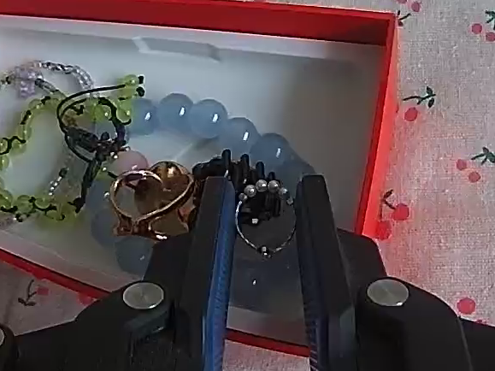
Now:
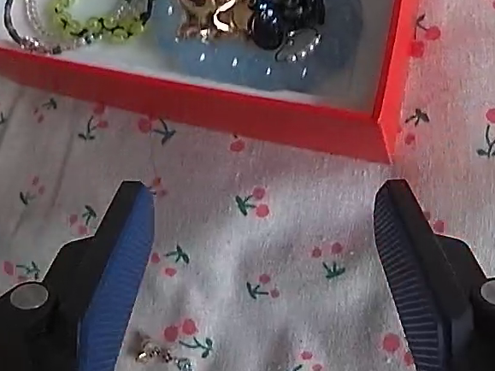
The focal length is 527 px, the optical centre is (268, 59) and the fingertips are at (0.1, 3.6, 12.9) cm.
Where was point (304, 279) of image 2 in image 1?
out of view
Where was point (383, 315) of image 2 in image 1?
out of view
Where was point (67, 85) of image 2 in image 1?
[0, 258]
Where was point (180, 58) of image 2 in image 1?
[117, 255]
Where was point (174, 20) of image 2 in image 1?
[109, 214]
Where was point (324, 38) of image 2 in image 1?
[275, 243]
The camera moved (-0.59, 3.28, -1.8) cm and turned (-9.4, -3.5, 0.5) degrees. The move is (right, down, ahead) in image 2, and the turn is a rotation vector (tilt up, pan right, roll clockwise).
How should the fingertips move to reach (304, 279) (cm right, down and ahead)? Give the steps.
Same point in image 1: out of view, so can't triangulate
Estimated depth ~ 16.2 cm
Right of the camera ~ 1.2 cm
Down from the camera ~ 7.2 cm
Offset = (right, down, depth) - fingertips = (1.2, 7.2, 16.2) - (0.1, 3.6, 12.9) = (1.1, 3.6, 3.3) cm
Between the fingers? no
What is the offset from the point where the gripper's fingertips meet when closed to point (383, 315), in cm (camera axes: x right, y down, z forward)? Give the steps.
Same point in image 1: out of view, so can't triangulate
Estimated depth ~ 14.9 cm
Right of the camera ~ 3.6 cm
Down from the camera ~ 8.0 cm
Offset = (right, down, depth) - fingertips = (3.6, 8.0, 14.9) - (0.1, 3.6, 12.9) = (3.5, 4.4, 2.0) cm
Between the fingers? no
